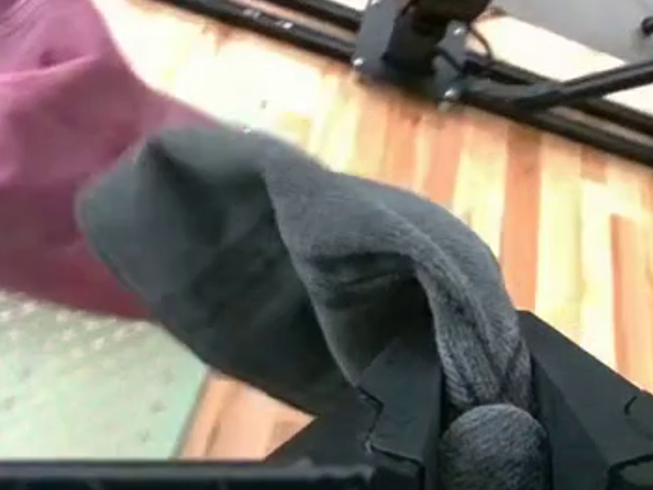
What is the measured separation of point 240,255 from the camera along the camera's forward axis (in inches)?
5.73

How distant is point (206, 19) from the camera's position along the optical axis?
26.64 inches

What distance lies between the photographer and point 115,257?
0.547ft

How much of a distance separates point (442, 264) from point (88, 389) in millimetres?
282

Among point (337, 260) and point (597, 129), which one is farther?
point (597, 129)

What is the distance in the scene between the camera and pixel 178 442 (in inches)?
12.80

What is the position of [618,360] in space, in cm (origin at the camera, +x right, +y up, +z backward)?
(29.0, -11.5, -56.7)

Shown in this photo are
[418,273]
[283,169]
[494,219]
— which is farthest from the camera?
[494,219]

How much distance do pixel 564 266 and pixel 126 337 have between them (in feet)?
1.456

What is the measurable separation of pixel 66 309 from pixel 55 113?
0.104 meters

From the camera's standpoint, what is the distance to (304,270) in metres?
0.117

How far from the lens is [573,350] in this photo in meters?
0.083

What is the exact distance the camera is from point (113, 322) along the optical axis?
0.350 meters

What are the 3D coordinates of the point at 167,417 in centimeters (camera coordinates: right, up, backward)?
(-8.0, -9.0, -32.9)

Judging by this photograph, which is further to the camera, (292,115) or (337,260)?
(292,115)

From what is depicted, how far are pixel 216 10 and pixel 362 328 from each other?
24.66 inches

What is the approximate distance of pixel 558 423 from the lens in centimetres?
7.1

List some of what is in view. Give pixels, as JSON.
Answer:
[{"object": "grey cap", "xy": [285, 277]}]
